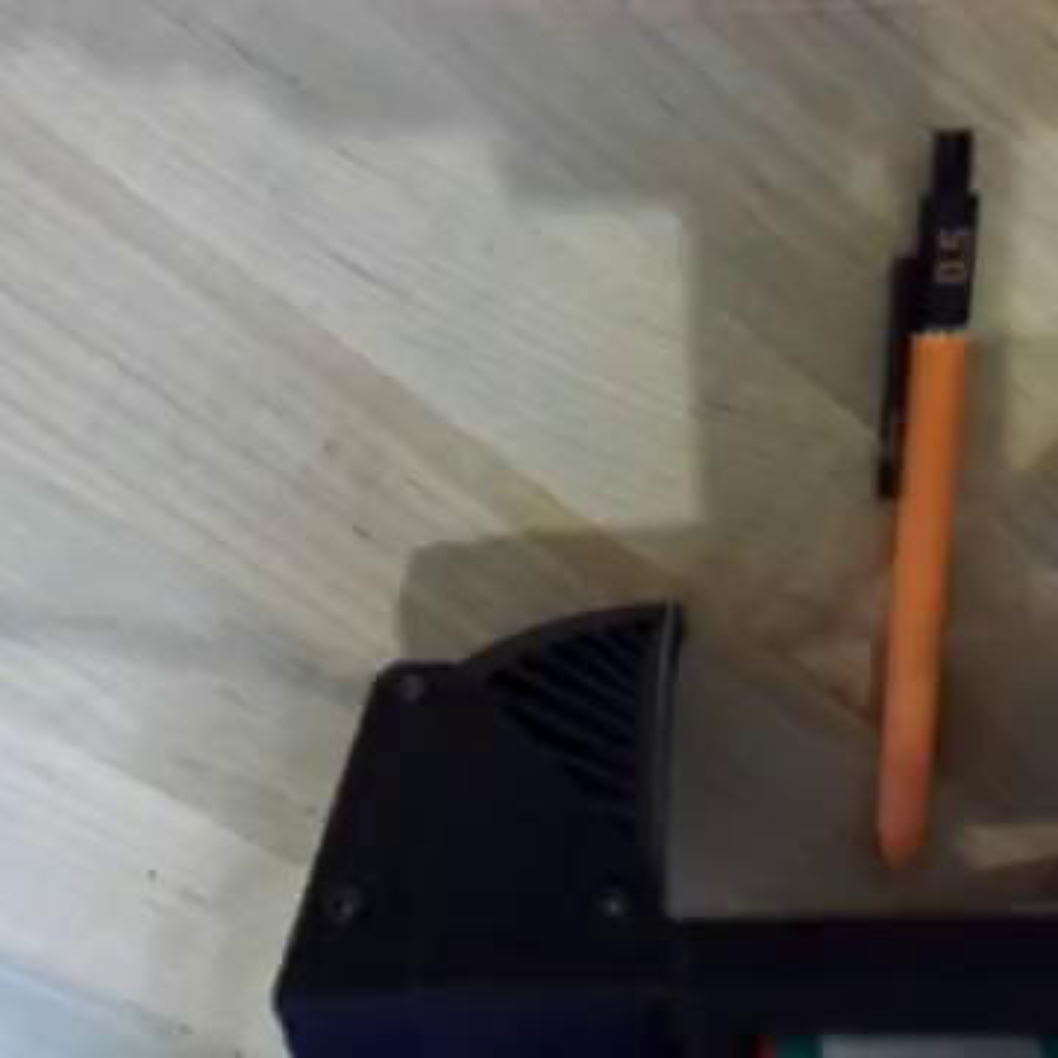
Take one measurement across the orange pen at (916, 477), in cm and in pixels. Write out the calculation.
Physical size ≈ 14.1 cm
Endpoints: (886, 859), (945, 132)
Size in pixels = √((945 - 886)² + (859 - 132)²) = 729 px
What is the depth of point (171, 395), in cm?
17.9
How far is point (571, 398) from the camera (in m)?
0.189
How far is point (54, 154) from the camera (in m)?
0.165
